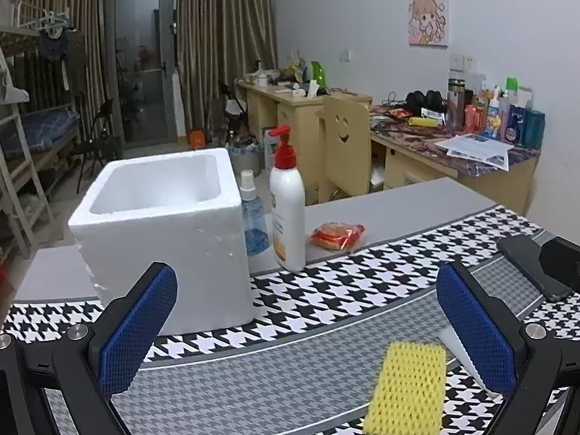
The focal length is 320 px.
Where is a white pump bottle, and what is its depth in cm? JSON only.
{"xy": [287, 210], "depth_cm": 39.1}
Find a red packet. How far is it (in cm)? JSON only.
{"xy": [337, 236], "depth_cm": 47.1}
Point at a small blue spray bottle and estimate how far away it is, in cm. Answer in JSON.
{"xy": [252, 220], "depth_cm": 44.5}
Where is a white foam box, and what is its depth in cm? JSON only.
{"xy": [165, 225], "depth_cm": 25.6}
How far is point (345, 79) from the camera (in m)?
2.325
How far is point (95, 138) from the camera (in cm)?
263.3
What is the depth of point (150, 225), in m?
0.251
